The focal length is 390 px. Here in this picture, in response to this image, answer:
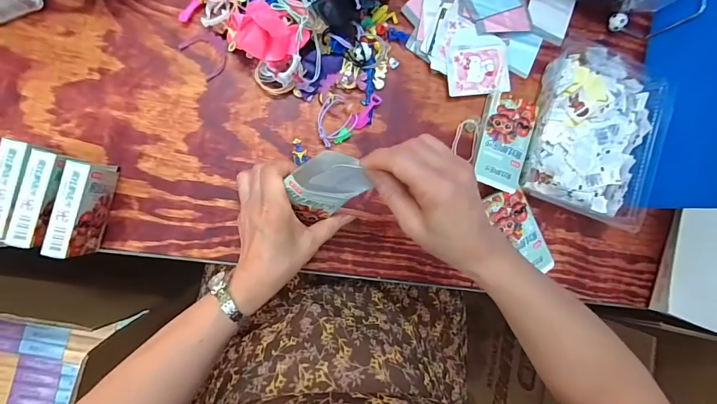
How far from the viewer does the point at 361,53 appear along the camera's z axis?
1.526 ft

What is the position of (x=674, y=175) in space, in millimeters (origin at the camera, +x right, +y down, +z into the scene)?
(534, -45, 653)

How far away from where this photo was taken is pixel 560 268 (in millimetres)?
536

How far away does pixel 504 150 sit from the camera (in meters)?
0.494

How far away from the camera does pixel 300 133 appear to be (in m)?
0.472

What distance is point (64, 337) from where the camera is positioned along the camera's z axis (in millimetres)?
639

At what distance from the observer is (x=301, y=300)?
0.462m

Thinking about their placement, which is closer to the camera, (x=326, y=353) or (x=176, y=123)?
(x=326, y=353)

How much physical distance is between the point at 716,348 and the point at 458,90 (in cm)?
84.5

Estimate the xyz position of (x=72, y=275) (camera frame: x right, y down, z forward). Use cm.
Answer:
(-48.2, 12.3, 65.2)

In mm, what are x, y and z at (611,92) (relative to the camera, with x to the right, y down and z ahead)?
(337, -146, 514)

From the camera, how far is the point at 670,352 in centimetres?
95.1

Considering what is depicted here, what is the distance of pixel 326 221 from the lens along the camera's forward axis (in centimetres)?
39.4

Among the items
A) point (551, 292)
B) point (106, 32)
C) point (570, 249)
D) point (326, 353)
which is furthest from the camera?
point (570, 249)

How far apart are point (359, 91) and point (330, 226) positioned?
19.0 cm

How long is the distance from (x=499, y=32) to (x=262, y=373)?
19.78 inches

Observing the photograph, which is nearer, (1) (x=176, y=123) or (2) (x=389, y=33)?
(1) (x=176, y=123)

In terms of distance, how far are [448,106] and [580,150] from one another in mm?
182

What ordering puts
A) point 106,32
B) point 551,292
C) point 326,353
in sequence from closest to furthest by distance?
point 551,292 < point 326,353 < point 106,32

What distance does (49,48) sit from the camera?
43.1cm

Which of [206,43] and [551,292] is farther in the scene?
[206,43]

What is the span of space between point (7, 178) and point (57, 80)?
5.15 inches

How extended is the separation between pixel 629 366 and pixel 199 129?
0.487 meters
